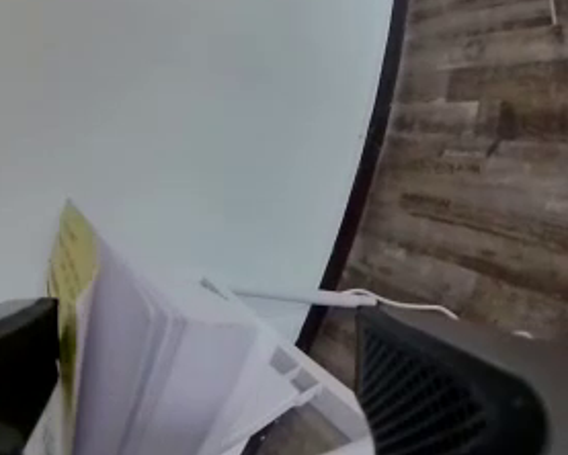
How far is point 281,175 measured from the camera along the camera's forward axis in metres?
0.68

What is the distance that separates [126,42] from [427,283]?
81.1 cm

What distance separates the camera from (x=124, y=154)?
1.473 feet

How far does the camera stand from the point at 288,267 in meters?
0.78

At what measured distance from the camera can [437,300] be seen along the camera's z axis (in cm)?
73.2

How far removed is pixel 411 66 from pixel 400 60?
4.3cm

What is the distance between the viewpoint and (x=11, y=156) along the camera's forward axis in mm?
333

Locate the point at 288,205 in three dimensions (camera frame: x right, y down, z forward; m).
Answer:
(0.010, -0.048, 0.722)

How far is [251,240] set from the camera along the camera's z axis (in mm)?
683

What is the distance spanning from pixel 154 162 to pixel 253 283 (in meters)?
0.37

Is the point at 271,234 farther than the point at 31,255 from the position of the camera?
Yes

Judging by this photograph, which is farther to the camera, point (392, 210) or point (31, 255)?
point (392, 210)

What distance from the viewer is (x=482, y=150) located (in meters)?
0.67

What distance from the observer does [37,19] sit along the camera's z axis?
289mm

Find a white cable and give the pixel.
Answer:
(366, 300)

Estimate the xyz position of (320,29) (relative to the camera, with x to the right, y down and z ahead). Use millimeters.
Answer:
(106, -439, 628)

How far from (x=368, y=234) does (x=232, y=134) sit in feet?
1.62
